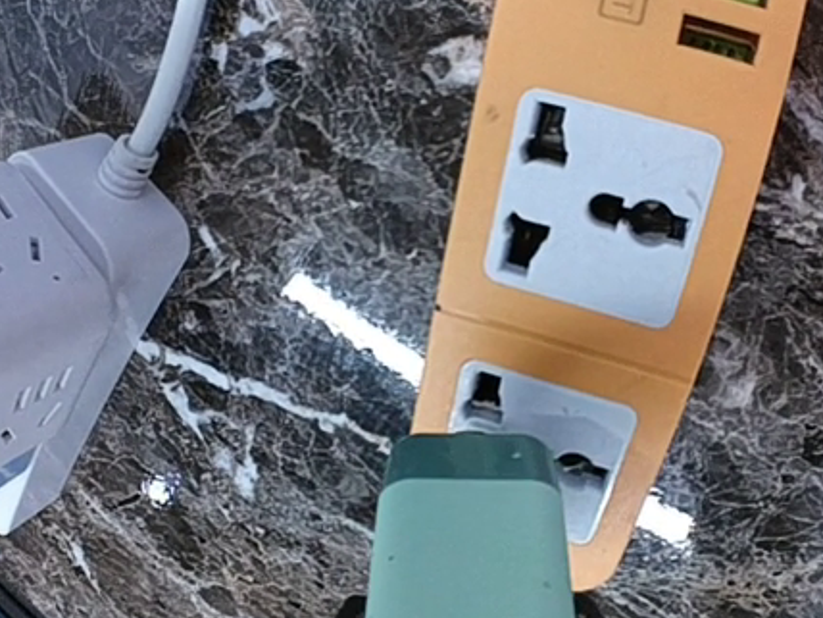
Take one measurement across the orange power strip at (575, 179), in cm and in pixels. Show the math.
Real size ≈ 4.8 cm
Edge pixels: (467, 157), (749, 217)
Size in the image = √((749 - 467)² + (217 - 157)²) = 288 px
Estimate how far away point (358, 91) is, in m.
0.143
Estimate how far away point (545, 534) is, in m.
0.083
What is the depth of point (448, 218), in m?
0.147
